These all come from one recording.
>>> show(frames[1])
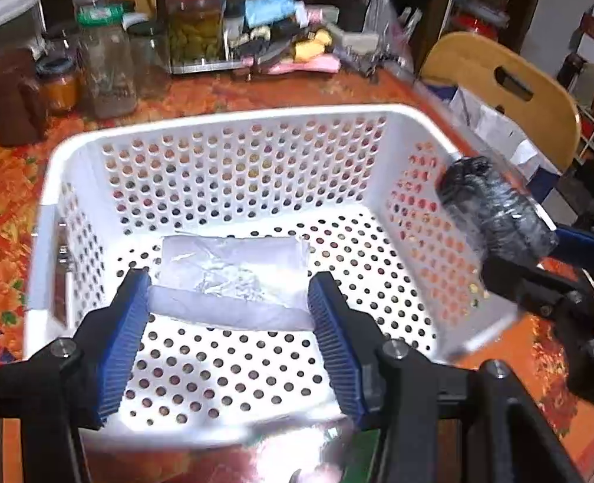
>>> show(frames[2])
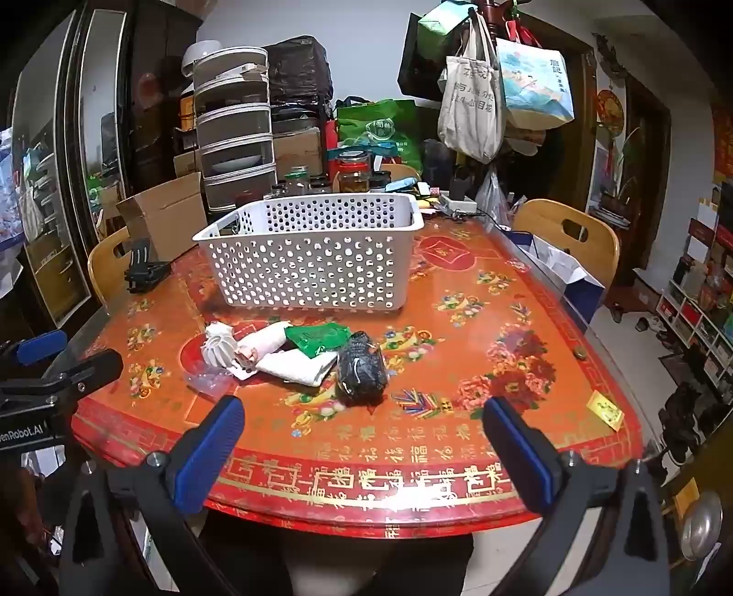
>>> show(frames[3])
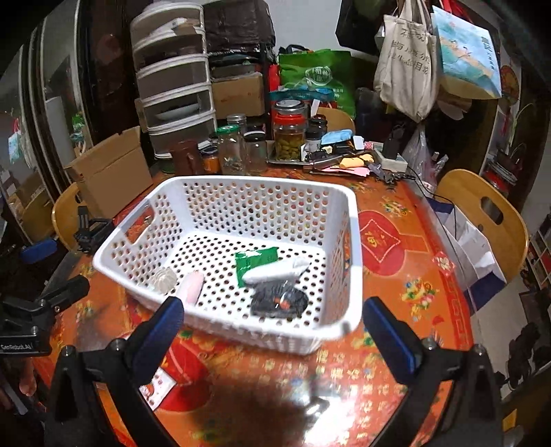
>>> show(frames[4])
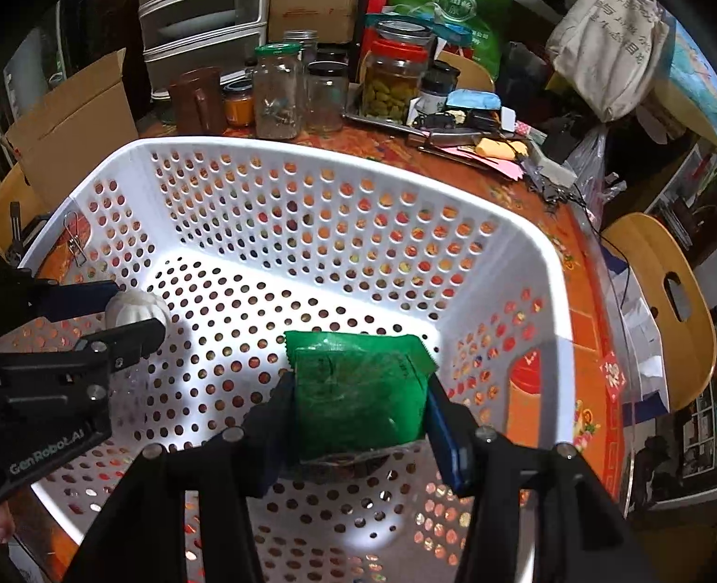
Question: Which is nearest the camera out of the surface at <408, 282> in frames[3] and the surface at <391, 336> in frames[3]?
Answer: surface at <391, 336> in frames[3]

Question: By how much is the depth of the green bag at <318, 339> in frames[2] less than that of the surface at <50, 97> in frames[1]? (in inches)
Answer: 2.7

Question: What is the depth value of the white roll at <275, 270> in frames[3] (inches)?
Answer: 10.7

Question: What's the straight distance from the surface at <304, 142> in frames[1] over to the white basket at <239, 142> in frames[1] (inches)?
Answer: 2.3

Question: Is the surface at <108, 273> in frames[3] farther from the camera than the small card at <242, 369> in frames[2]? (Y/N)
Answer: N

